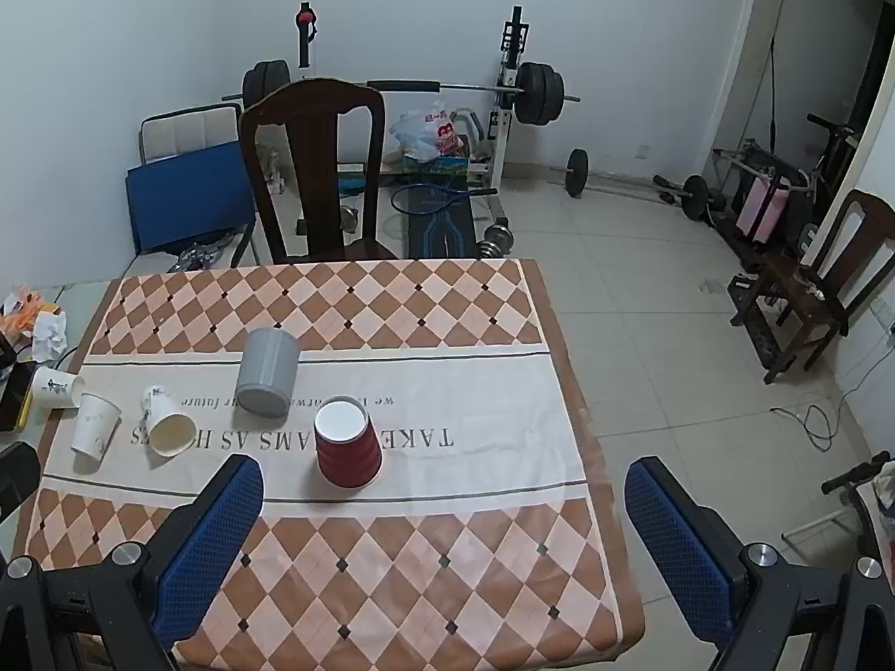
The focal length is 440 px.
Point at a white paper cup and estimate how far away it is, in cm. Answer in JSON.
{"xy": [168, 427], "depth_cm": 50.3}
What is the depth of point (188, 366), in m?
0.621
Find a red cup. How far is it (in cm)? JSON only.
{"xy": [348, 446], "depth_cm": 46.0}
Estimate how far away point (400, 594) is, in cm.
43.3
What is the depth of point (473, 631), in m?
0.407
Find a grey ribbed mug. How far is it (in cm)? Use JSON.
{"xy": [268, 365], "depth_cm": 54.6}
